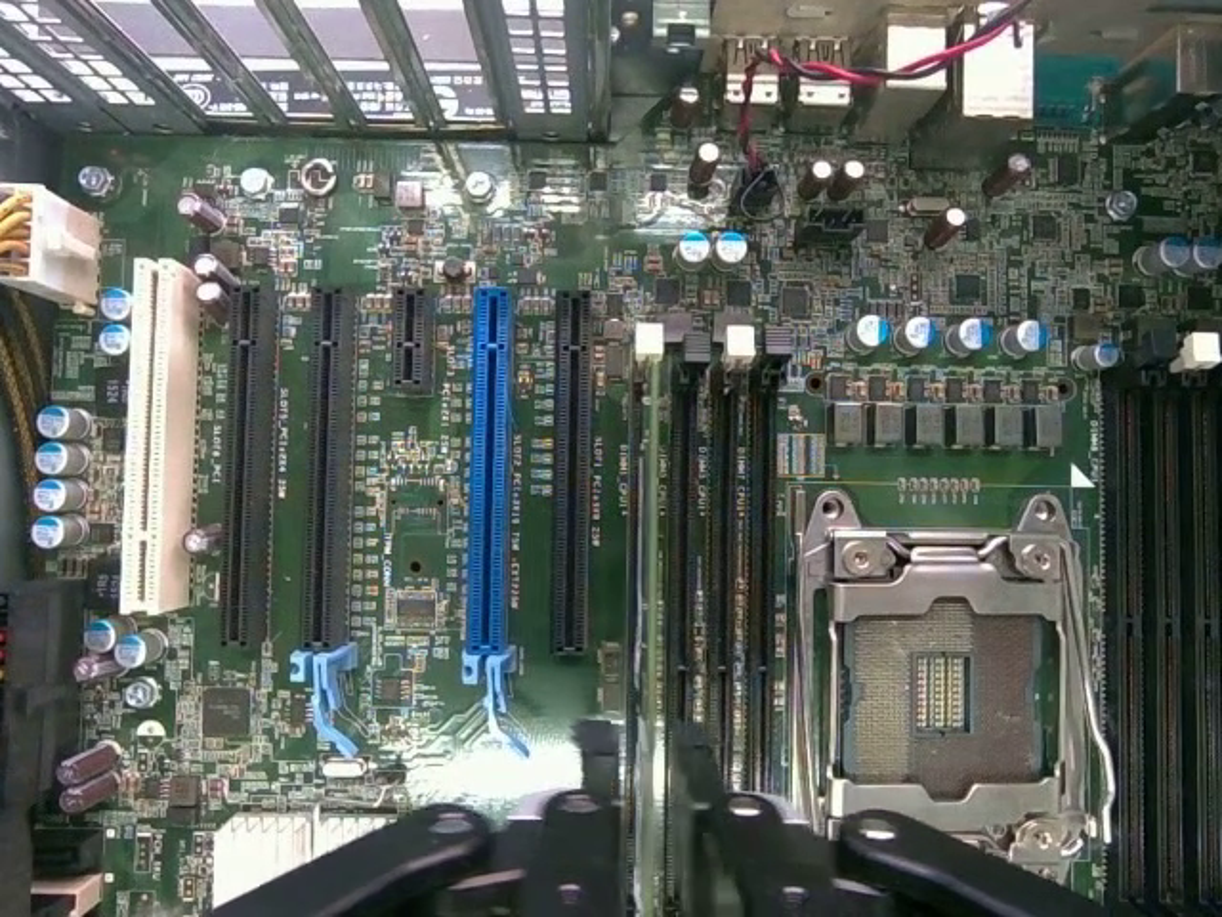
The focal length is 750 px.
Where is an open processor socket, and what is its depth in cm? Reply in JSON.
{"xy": [948, 667], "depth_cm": 19.3}
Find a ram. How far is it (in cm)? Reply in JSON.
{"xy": [652, 518], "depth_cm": 19.3}
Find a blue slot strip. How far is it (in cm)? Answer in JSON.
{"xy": [489, 488], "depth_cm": 19.0}
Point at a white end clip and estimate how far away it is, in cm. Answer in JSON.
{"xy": [652, 341], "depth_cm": 17.9}
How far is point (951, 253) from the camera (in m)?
0.200
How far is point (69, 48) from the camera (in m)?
0.162
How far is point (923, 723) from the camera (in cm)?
19.2
